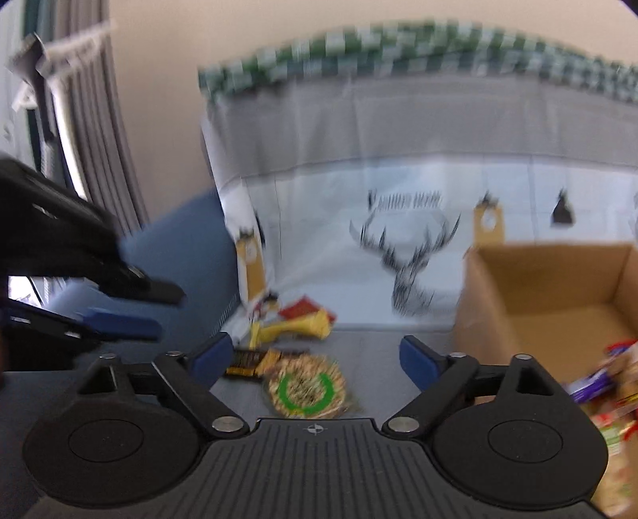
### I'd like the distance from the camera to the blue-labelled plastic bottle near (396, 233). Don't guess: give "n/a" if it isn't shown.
n/a

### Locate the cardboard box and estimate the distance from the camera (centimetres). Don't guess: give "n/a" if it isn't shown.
(558, 292), 29.4 centimeters

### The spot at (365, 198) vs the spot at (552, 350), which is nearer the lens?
Closer: the spot at (552, 350)

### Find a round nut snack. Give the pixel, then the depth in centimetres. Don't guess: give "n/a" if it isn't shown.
(306, 389), 28.8 centimeters

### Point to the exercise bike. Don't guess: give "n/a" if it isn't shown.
n/a

